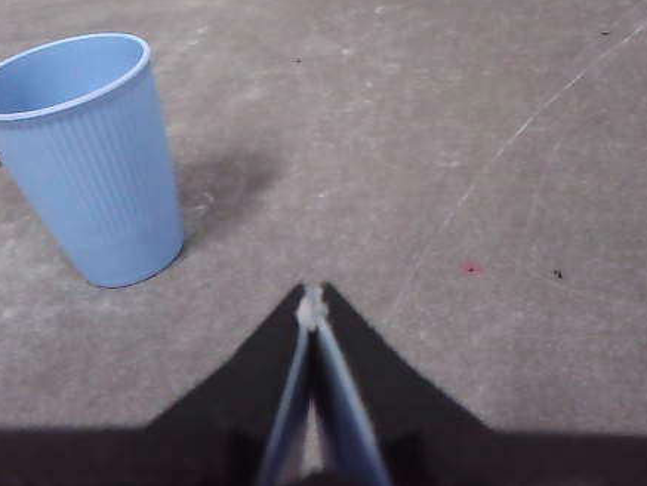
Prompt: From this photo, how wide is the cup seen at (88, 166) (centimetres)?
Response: 6.7 centimetres.

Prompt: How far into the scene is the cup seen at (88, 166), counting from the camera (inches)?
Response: 11.5 inches.

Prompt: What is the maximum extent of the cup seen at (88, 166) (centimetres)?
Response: 12.2 centimetres.

